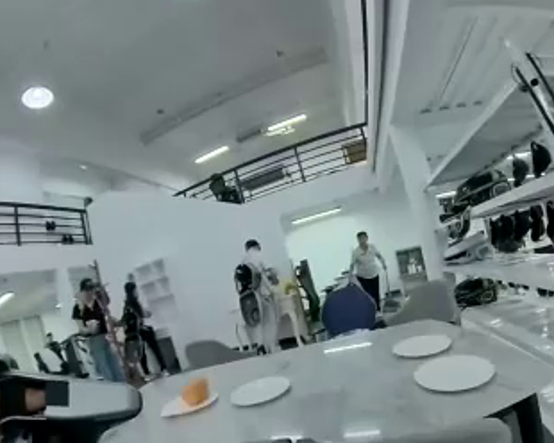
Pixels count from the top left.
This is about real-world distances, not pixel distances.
Please determine how far apart pixel [383, 418] and pixel [183, 293] are. Roughly 449 cm
I want the one farther from the camera, pixel [67, 361] or pixel [383, 418]. Pixel [67, 361]
From where this photo was taken, how far away is pixel [361, 136]? Roughly 585 cm
How far from the camera would you say pixel [229, 261] is? Roughly 431 cm
Give the 3D distance separating pixel [361, 136] and pixel [67, 361]. Roughly 704 cm
